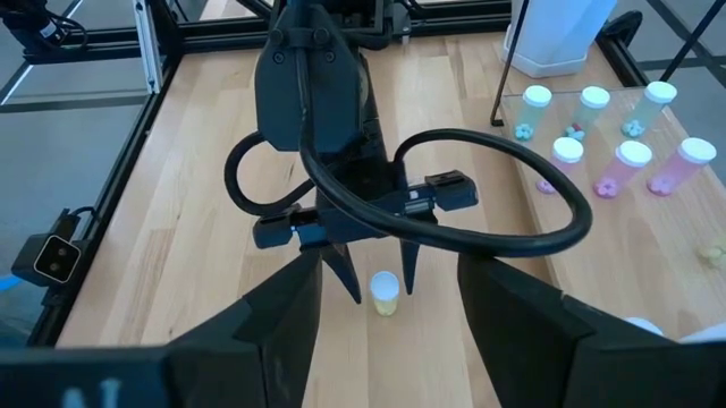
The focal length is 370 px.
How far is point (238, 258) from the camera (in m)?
0.426
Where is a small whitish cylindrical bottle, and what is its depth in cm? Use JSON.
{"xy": [659, 95], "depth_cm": 37.5}
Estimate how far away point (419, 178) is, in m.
0.470
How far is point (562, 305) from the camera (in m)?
0.069
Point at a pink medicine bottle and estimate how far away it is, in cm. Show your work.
Position in the image: (694, 153)
Edge pixels: (671, 155), (689, 177)
Size in pixels = √((689 - 671)² + (177 - 155)²) = 28 px
True size ≈ 2.7 cm
Depth = focal length · true size / size in pixels = 370 · 2.7 / 28 = 35.7 cm
